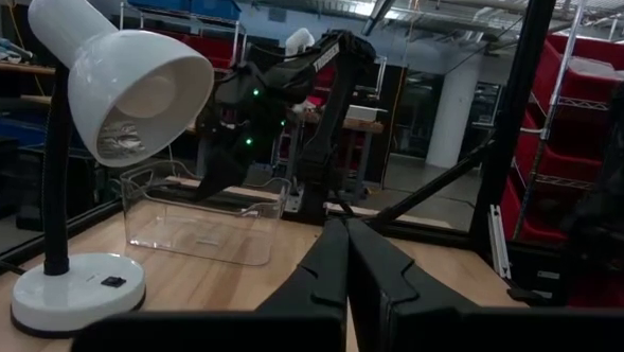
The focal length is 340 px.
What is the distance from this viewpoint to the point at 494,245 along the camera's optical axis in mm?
690

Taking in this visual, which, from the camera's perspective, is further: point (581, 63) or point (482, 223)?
point (581, 63)

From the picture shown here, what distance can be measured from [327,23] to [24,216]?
3864 millimetres

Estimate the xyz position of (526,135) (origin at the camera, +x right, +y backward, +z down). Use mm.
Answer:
(967, -1551, -184)

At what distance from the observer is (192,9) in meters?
3.488

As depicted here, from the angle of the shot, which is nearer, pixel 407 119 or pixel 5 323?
pixel 5 323

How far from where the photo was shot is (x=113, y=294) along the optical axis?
1.189 ft

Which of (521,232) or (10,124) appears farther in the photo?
(10,124)

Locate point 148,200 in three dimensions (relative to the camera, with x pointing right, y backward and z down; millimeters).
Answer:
(-255, -530, 39)

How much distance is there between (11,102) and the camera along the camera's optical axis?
275.2 centimetres

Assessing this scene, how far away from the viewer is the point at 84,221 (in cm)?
55.6

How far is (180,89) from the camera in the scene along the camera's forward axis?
1.077ft

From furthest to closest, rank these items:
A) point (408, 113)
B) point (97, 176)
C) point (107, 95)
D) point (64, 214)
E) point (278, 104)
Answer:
point (408, 113)
point (97, 176)
point (278, 104)
point (64, 214)
point (107, 95)

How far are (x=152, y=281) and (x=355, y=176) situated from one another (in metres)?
3.092

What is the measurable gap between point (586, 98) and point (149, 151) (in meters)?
1.621

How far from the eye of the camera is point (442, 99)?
4.666 metres

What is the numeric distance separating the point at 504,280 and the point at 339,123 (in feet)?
1.441

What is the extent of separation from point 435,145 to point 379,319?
492.1cm

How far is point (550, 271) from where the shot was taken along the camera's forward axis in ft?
2.396

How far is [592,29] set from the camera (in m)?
3.360

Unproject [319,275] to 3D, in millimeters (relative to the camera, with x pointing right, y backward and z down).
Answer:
(1, -70, 20)

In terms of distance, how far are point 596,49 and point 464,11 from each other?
335.4 centimetres

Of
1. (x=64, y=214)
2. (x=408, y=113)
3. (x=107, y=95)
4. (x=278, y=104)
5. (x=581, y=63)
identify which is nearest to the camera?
(x=107, y=95)
